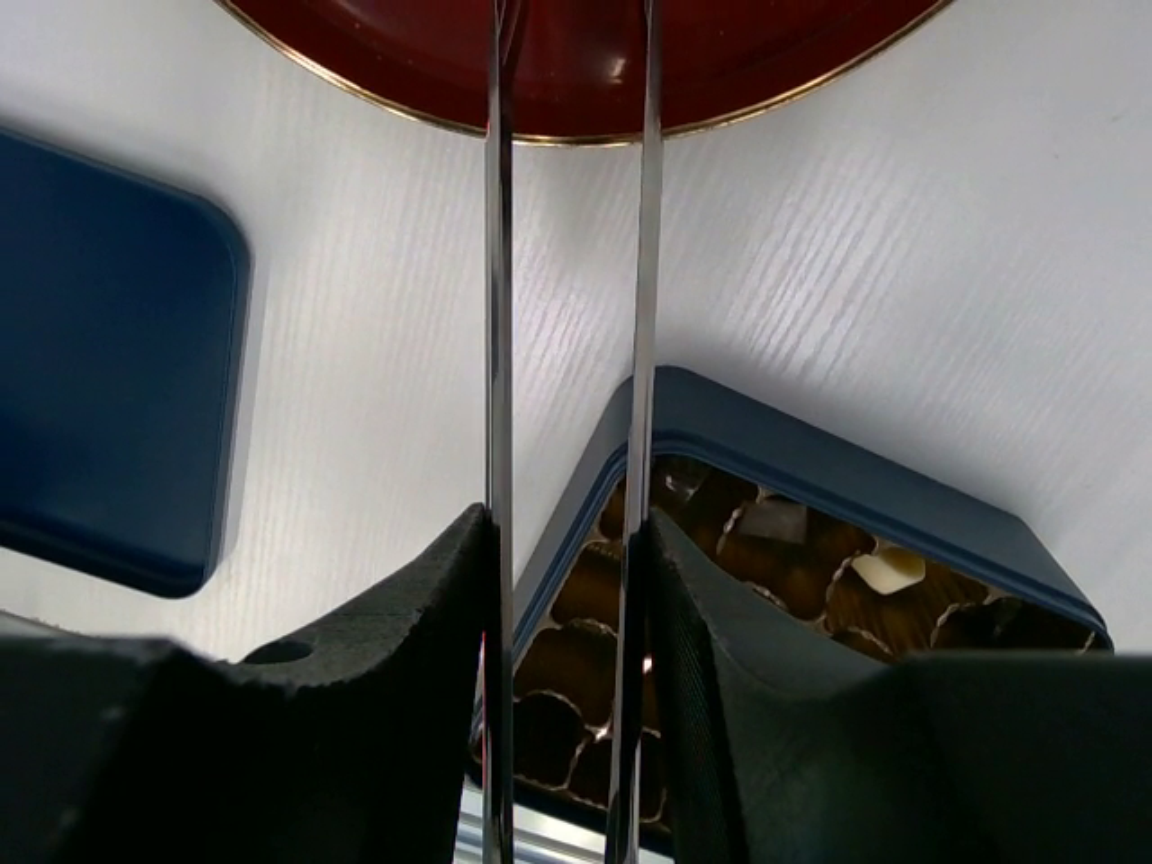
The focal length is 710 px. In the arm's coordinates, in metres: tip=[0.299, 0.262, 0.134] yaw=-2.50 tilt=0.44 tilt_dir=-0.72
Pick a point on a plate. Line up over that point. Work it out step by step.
Plate: at (742, 58)
Going straight down, the gripper lands at: (604, 341)
Gap right in the picture ≈ 0.040 m
Gap up in the picture ≈ 0.091 m
Picture right, in the arm's axes = (cos(yaw), sin(yaw)) = (cos(-2.50), sin(-2.50)) = (-0.801, -0.598)
Picture up, in the arm's axes = (-sin(yaw), cos(yaw)) = (0.598, -0.801)
Move = gap right × picture right + gap up × picture up = 0.040 × (-0.801, -0.598) + 0.091 × (0.598, -0.801) = (0.022, -0.097) m
Target = tip + move = (0.299, 0.262) + (0.022, -0.097) = (0.321, 0.165) m
Distance to move = √(0.022² + (-0.097)²) = 0.099 m
Lined up already (within 0.02 m)? 0.099 ≥ 0.02, so no
